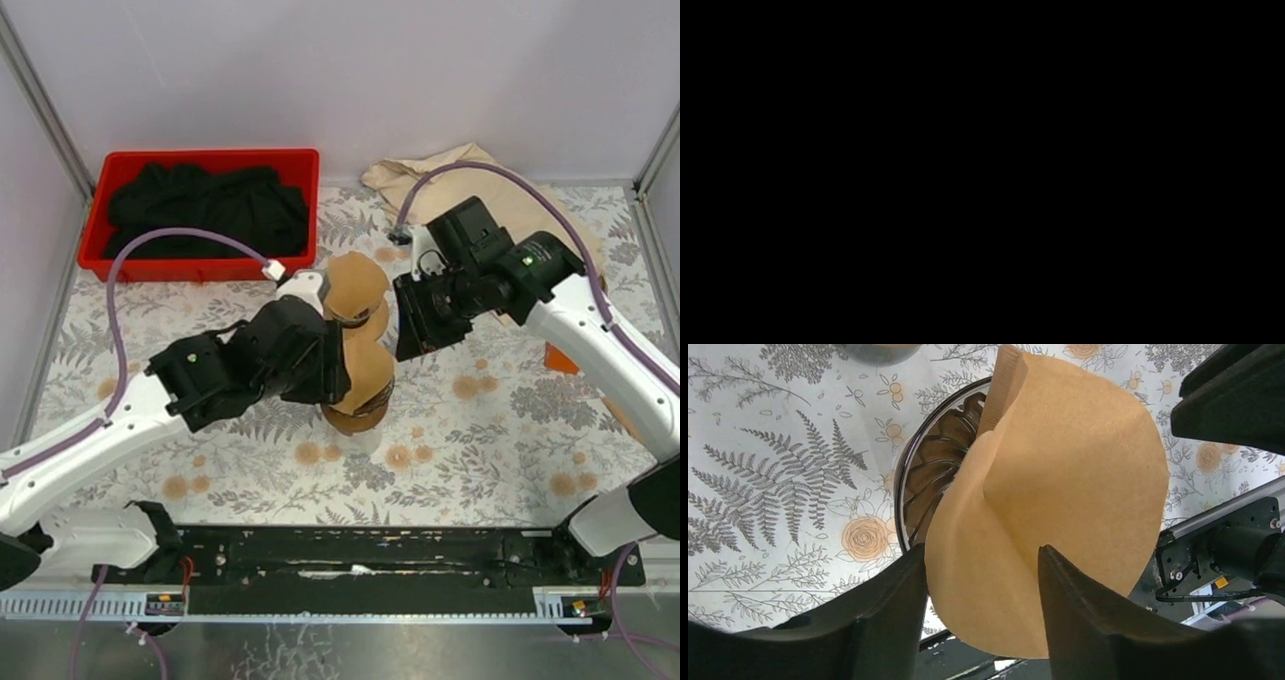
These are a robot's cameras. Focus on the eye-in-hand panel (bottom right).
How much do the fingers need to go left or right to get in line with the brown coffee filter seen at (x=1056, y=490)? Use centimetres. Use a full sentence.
Compared with the fingertips, the brown coffee filter seen at (x=1056, y=490) sits off to the side by 2.7 centimetres to the right.
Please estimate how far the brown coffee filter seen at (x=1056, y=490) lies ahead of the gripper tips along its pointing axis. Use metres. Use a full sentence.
The along-axis distance from the fingertips to the brown coffee filter seen at (x=1056, y=490) works out to 0.013 metres.
